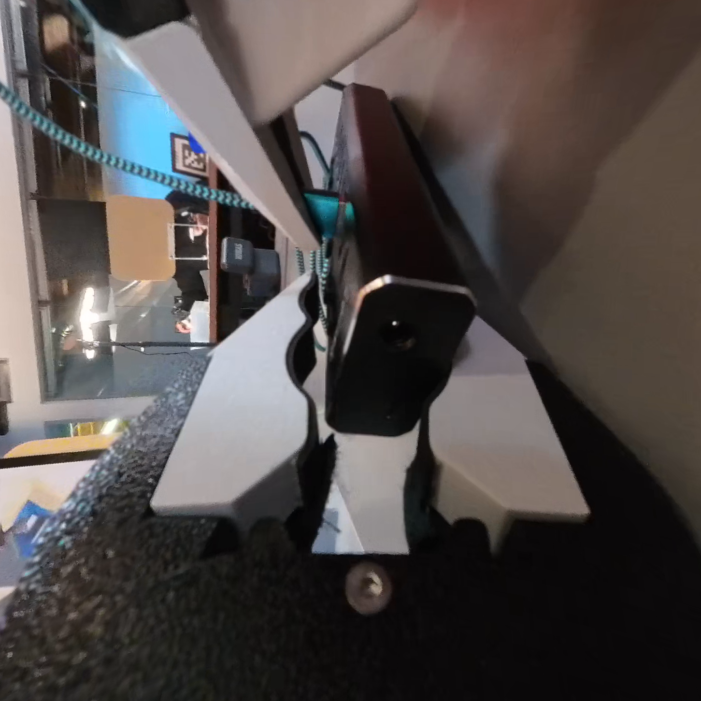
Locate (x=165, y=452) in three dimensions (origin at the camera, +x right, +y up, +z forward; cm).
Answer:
(-3.3, -1.8, 7.4)

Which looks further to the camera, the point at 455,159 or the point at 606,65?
the point at 455,159

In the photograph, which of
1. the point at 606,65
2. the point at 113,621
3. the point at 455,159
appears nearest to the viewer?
the point at 113,621

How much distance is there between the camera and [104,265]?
5.193ft

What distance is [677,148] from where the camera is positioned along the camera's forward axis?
6.5cm

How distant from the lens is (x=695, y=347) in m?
0.065

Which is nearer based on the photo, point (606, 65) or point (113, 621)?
point (113, 621)

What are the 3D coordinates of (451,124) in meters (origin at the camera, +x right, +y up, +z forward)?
(0.037, 0.083, 0.134)

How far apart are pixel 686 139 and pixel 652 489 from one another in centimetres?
6.1

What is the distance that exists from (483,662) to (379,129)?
0.458 ft

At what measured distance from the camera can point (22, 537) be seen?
0.535 metres

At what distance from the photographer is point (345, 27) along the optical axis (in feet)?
0.240

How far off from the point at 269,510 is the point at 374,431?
0.126 ft

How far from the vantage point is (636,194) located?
73 mm

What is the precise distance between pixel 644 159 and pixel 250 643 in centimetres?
10.1

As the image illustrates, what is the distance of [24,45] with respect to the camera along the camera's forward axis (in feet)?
9.615

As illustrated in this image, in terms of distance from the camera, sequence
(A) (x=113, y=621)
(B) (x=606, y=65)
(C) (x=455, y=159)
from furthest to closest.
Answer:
1. (C) (x=455, y=159)
2. (B) (x=606, y=65)
3. (A) (x=113, y=621)

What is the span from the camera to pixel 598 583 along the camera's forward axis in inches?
2.18

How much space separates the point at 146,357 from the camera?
156.02 inches

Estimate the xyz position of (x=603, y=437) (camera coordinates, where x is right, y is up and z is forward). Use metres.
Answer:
(0.049, -0.016, 0.074)

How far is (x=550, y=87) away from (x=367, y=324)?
7.8 centimetres

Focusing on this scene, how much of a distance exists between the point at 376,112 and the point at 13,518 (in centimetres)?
66.8
